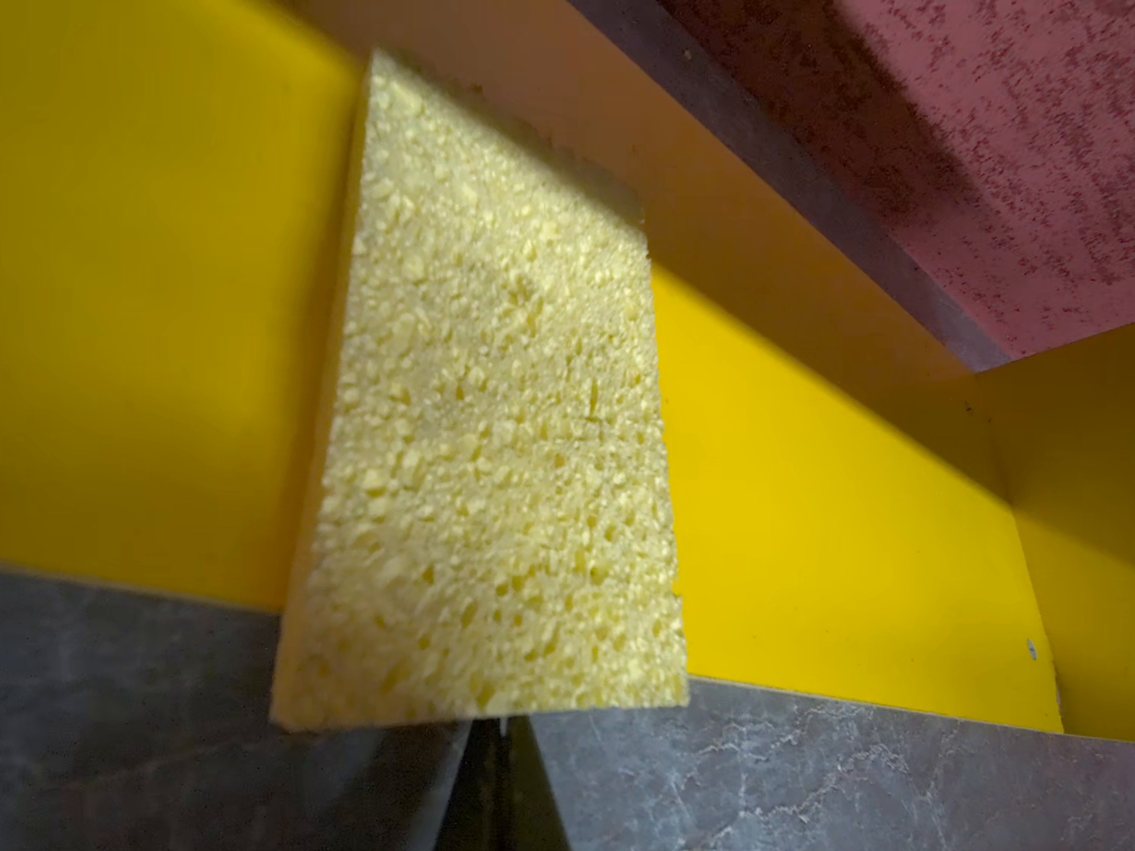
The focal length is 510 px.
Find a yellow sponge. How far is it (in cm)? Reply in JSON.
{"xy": [488, 437], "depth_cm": 9.1}
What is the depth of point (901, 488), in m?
0.222
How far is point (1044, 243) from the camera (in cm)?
38.2
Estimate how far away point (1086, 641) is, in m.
0.264
